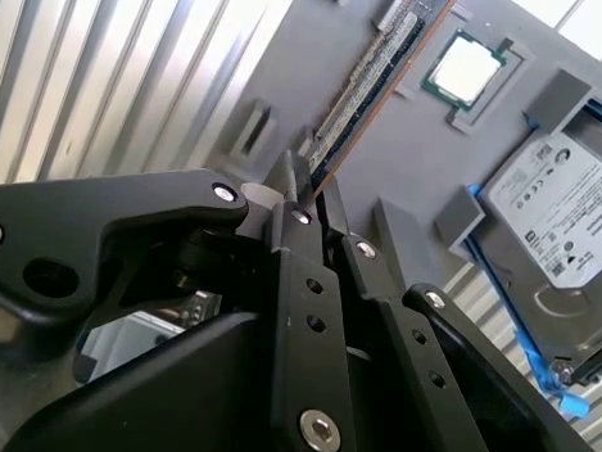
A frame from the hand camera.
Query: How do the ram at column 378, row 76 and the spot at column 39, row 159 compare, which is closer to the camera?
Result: the ram at column 378, row 76
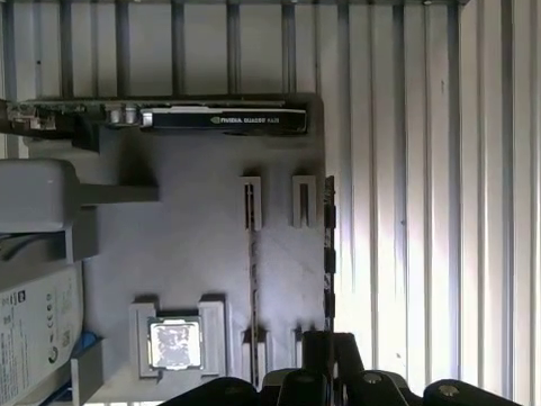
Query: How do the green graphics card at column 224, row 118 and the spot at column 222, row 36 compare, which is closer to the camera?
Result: the green graphics card at column 224, row 118
